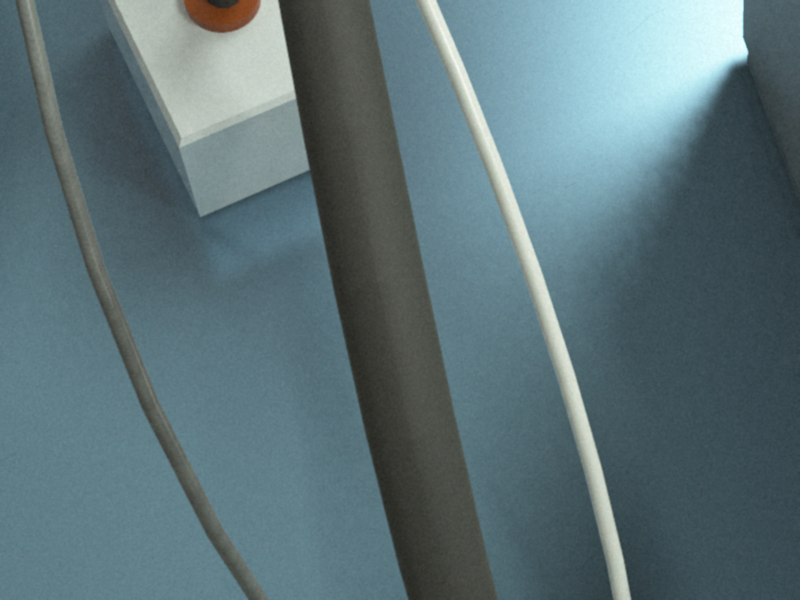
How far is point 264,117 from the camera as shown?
0.491m

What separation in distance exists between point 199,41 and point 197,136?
3.6 centimetres

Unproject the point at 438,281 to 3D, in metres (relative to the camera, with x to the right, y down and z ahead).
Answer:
(0.014, -0.007, 0.530)

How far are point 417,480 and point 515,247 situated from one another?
0.187m

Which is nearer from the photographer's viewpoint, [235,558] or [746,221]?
[235,558]

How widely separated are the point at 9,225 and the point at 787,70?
284 mm

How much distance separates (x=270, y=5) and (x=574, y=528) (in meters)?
0.209

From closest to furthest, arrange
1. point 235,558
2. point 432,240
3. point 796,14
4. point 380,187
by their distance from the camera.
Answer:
point 380,187 → point 235,558 → point 796,14 → point 432,240

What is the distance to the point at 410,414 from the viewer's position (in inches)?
7.96

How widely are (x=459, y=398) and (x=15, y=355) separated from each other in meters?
0.160

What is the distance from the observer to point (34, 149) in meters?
0.547

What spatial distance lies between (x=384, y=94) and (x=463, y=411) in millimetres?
315

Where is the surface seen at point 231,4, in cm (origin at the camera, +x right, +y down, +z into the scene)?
(-5.7, -10.1, 49.2)

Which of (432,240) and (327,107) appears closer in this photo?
(327,107)

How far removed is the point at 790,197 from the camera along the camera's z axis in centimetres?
54.2

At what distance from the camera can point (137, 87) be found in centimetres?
55.7

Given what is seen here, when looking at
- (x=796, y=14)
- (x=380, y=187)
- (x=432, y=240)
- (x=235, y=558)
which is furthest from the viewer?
(x=432, y=240)

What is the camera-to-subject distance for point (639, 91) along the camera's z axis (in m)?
0.558

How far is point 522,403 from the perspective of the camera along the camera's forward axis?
51.3cm

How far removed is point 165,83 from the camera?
0.488 meters

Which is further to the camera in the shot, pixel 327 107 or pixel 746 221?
pixel 746 221

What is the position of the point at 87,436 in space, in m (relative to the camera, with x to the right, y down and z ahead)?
(-0.110, 0.048, 0.508)

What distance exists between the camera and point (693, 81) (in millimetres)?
559
